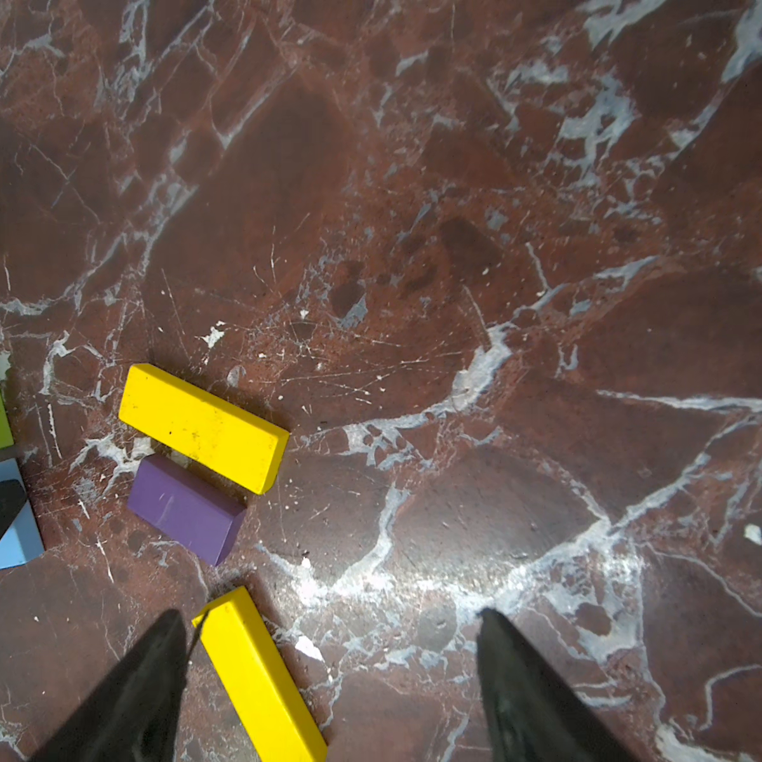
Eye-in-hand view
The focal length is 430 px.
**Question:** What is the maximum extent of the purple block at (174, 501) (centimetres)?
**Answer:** 6.4

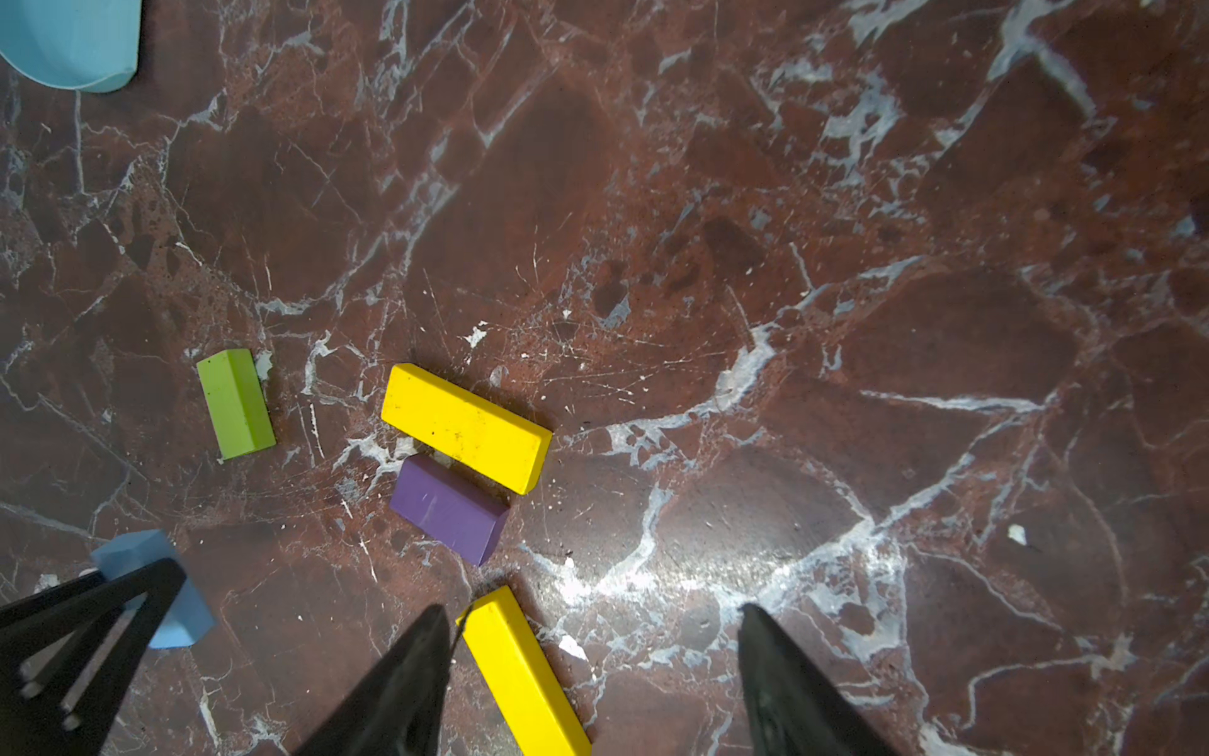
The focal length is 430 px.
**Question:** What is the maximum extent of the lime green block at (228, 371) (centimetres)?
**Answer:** 6.0

